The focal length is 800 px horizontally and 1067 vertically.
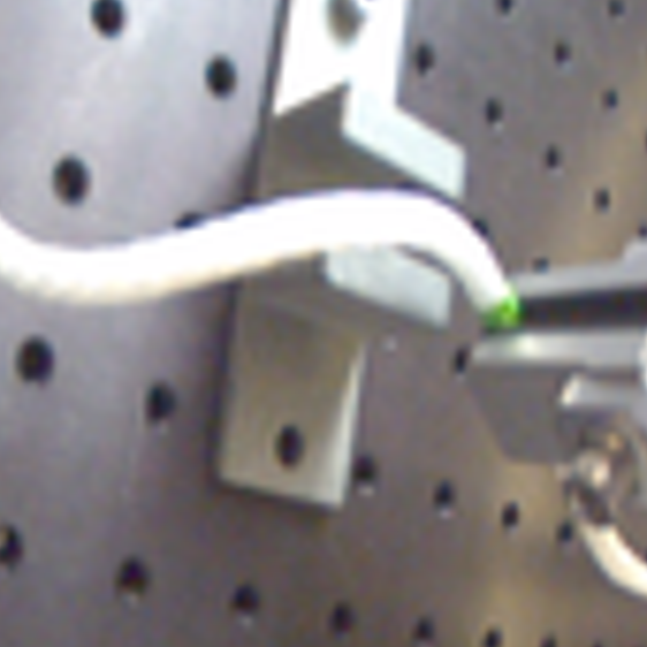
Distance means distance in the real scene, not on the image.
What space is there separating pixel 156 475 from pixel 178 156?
0.045 m

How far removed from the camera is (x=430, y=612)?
0.183m

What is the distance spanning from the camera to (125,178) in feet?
0.464

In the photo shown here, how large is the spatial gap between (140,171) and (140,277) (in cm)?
4.4

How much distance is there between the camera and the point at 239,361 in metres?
0.150

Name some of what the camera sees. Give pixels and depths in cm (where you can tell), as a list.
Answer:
- fixture [331, 232]: 10.8 cm
- cable [110, 254]

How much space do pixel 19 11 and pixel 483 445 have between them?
13.0cm

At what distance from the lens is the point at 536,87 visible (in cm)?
21.0

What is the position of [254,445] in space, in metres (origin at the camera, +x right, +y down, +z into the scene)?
(-0.013, 0.017, 0.152)

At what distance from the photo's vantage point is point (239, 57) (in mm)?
156

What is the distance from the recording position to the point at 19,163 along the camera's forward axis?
5.10 inches

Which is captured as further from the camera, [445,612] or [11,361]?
[445,612]

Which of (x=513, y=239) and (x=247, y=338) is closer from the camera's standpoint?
(x=247, y=338)

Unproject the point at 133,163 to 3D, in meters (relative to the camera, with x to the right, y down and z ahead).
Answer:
(-0.035, -0.022, 0.142)

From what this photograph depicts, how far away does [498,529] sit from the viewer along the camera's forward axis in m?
0.197

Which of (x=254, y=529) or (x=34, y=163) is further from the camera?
(x=254, y=529)

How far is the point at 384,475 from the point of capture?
175 millimetres

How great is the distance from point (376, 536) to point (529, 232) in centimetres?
7.6
